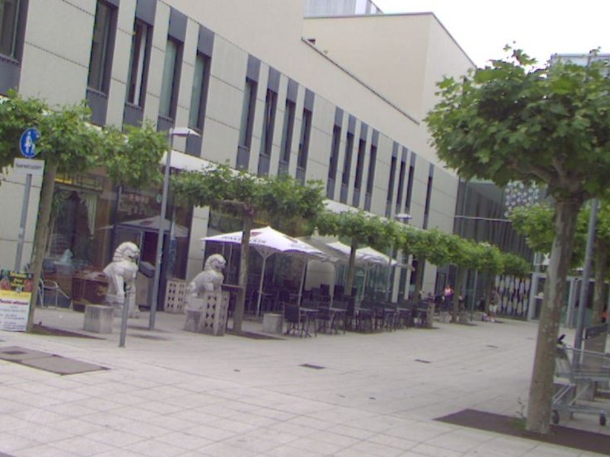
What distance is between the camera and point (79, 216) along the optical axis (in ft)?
69.7

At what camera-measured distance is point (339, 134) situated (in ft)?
114

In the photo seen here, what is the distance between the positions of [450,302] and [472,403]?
3664cm

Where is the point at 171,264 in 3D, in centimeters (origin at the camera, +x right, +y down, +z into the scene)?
(-401, 103, 2394)

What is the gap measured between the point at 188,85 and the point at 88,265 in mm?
6185

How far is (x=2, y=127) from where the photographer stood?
11.7 metres

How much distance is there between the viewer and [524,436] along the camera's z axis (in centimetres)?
912

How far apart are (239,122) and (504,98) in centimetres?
1818

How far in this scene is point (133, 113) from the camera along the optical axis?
21.1m

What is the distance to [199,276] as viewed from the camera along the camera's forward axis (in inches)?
929

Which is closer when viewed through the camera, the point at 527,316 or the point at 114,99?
the point at 114,99

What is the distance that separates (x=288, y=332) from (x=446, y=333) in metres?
10.6

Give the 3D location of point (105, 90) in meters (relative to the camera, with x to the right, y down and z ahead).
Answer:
(-5.05, -3.37, 20.24)

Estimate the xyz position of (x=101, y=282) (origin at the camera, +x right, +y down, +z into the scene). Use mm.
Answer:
(-4765, 1204, 18636)

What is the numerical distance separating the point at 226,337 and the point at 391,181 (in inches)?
991

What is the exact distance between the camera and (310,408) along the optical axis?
27.9 ft

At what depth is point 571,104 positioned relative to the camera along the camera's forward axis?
8.73 metres

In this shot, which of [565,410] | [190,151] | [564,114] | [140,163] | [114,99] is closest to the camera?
[564,114]

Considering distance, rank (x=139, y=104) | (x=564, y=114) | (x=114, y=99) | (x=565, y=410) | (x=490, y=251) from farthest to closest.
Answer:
(x=490, y=251), (x=139, y=104), (x=114, y=99), (x=565, y=410), (x=564, y=114)

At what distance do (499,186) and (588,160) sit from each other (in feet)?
4.72

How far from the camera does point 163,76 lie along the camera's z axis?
22372 mm

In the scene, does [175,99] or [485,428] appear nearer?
[485,428]
